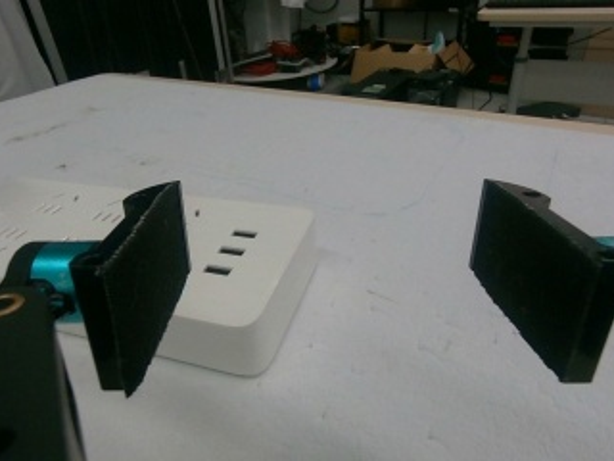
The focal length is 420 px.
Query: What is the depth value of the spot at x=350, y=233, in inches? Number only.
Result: 9.7
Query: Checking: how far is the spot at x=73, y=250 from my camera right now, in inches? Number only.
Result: 3.3
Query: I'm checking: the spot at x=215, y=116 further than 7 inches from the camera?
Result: yes
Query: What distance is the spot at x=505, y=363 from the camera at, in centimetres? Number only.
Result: 16.6
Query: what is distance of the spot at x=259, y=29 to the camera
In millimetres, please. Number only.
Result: 2728
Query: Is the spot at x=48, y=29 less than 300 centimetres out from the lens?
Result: yes
